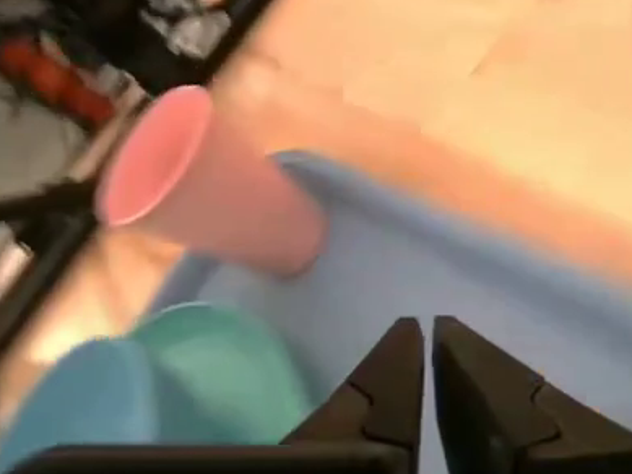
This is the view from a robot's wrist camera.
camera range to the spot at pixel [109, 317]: 46.7 centimeters.
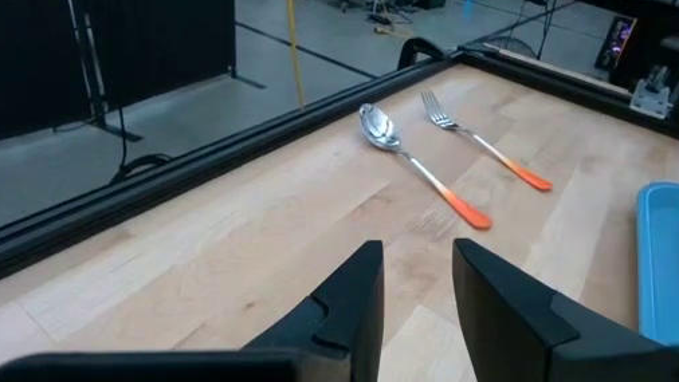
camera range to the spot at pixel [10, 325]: 26.5 centimeters.
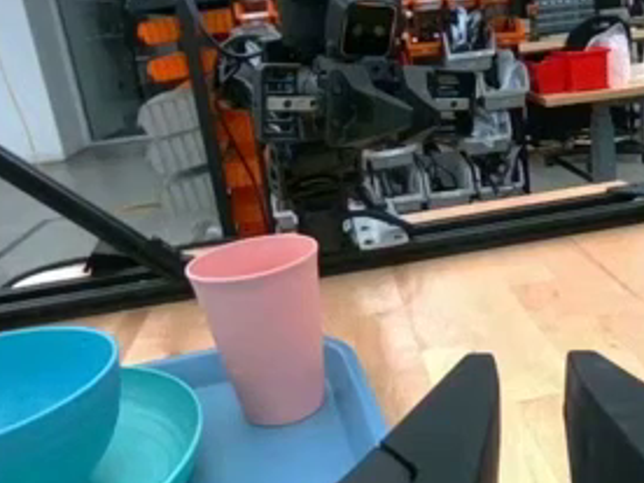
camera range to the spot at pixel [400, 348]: 57.5 centimeters.
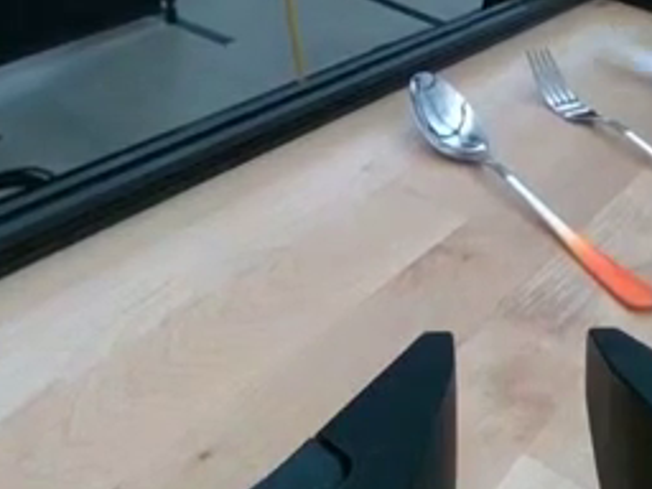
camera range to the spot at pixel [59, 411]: 30.8 centimeters.
